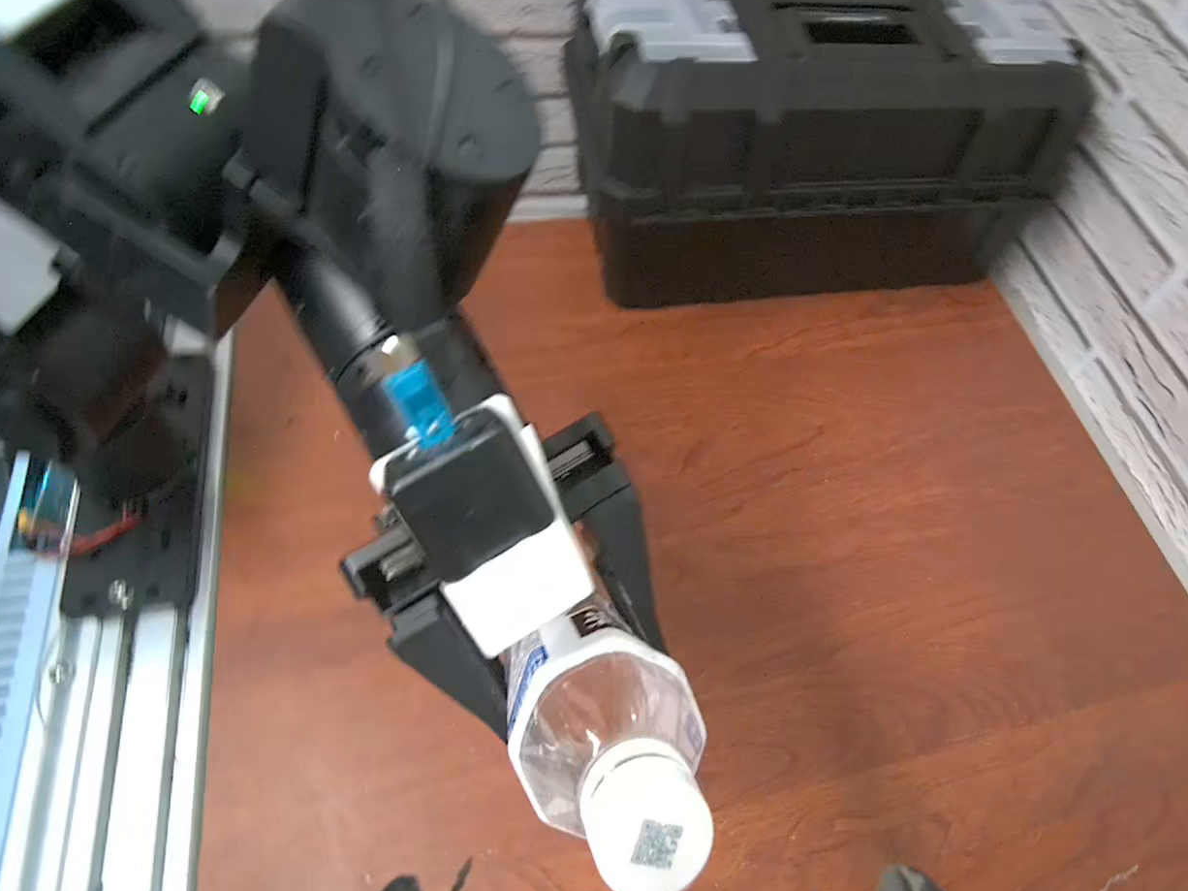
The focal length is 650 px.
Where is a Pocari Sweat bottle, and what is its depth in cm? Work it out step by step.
Pixel: (606, 728)
Edges: (529, 797), (698, 713)
Apparent size = √((698 - 529)² + (797 - 713)²) = 189 px
Real size ≈ 4.9 cm
Depth = focal length · real size / apparent size = 650 · 4.9 / 189 = 16.9 cm
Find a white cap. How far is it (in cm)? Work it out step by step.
Pixel: (644, 809)
Edges: (587, 839), (704, 800)
Apparent size = √((704 - 587)² + (839 - 800)²) = 123 px
Real size ≈ 2.9 cm
Depth = focal length · real size / apparent size = 650 · 2.9 / 123 = 15.3 cm
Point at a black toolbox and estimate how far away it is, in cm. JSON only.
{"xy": [831, 126], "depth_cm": 47.9}
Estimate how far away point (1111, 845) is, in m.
0.424
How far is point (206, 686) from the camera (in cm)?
39.6
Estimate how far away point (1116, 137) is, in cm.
53.8
